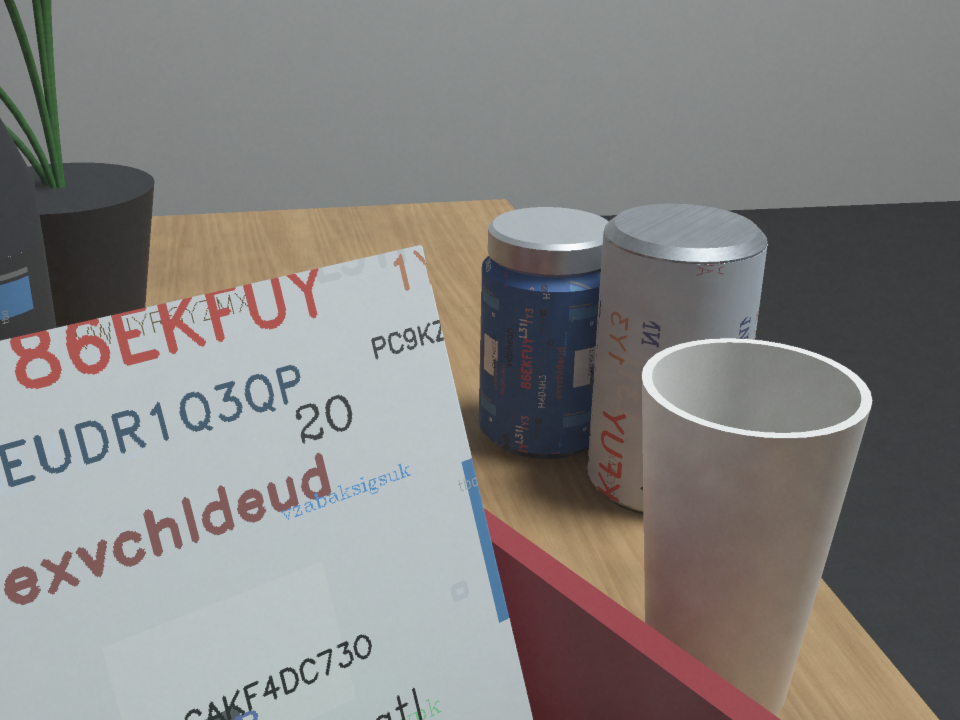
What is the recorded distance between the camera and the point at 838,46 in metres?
3.150

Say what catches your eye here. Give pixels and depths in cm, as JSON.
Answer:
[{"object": "cup", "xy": [743, 499], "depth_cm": 32.9}]

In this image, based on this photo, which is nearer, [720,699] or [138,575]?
[138,575]

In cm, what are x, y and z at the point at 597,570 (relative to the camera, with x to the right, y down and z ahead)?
(4.7, 8.4, 45.5)

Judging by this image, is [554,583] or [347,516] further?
[554,583]

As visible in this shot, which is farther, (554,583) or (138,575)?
(554,583)

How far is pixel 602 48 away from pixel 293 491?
114.73 inches

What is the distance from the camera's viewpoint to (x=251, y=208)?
3029 millimetres

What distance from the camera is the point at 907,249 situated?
3.012 m

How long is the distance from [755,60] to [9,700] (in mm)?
3141

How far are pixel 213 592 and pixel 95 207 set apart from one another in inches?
14.89

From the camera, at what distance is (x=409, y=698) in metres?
0.282

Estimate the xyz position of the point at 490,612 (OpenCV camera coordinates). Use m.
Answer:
(0.003, 0.065, 0.296)

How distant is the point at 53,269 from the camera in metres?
0.588

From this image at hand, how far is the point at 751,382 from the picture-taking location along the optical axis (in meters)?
0.380

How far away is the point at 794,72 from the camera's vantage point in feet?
10.360

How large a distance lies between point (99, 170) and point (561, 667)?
0.442m

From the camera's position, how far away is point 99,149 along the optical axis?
9.487 feet
